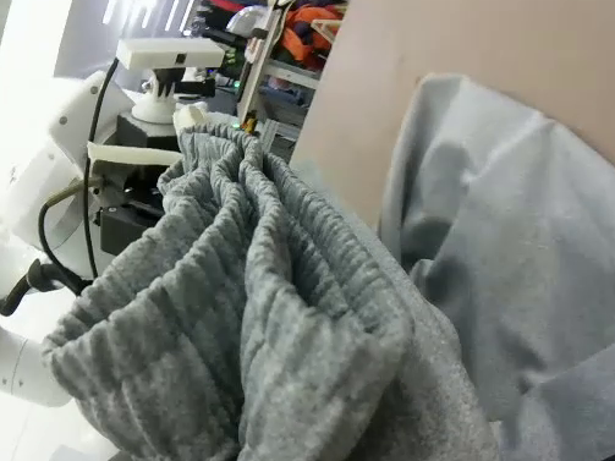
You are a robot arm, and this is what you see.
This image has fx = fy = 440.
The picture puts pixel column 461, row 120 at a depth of twenty-nine centimetres.
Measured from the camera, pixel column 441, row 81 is thirty-one centimetres away.
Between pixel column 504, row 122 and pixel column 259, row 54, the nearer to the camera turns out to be pixel column 504, row 122.
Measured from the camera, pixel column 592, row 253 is seventeen centimetres away.
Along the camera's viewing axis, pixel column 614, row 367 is fourteen centimetres out.
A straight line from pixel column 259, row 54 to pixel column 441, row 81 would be one hundred ninety-two centimetres long.
